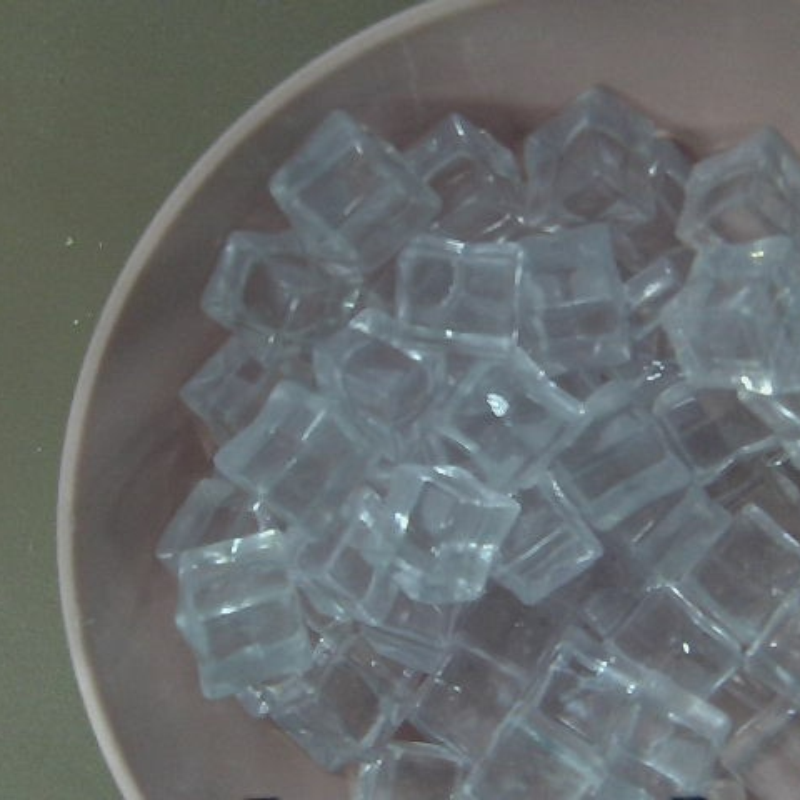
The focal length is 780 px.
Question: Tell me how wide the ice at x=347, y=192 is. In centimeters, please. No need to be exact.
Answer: Around 3 cm across.

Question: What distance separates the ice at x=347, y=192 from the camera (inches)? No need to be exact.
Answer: Somewhere near 6 in.

